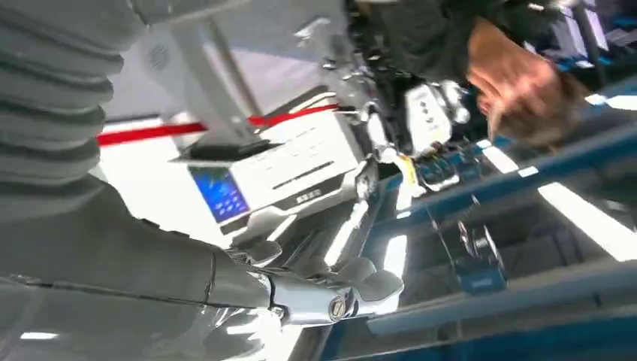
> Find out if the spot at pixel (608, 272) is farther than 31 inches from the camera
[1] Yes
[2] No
[1]
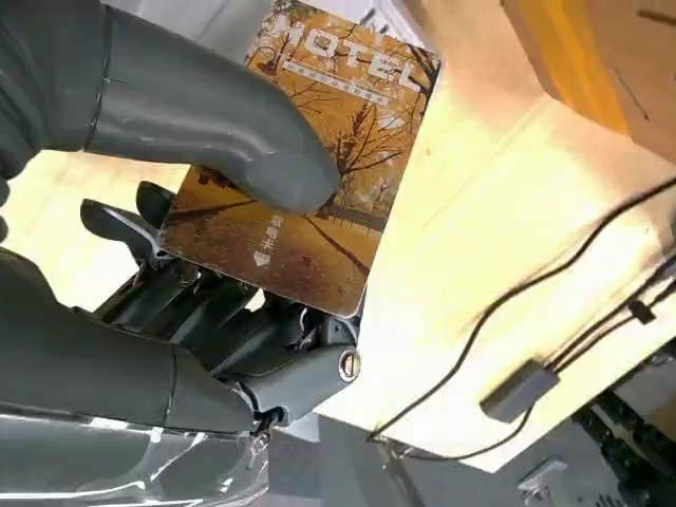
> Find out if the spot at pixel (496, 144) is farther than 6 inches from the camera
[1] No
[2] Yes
[2]
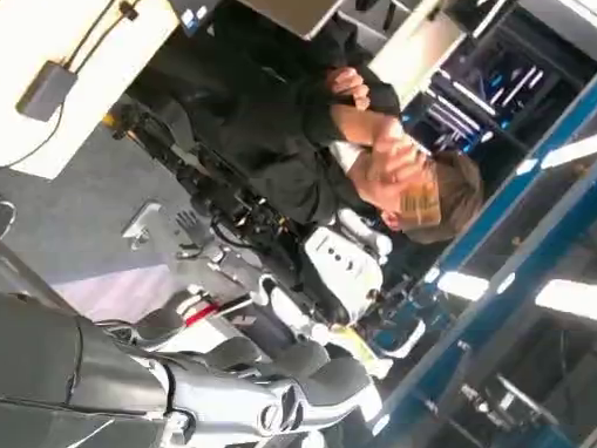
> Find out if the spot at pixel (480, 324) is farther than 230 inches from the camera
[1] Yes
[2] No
[2]
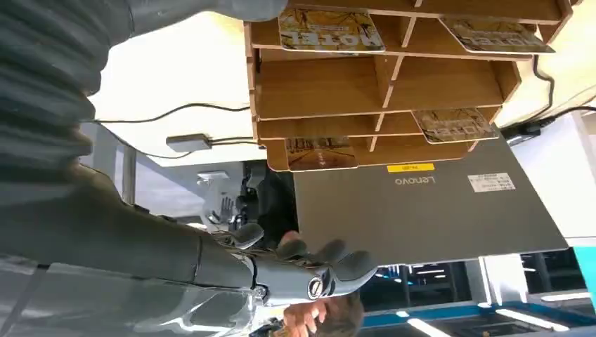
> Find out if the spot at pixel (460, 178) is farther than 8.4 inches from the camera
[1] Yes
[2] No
[1]
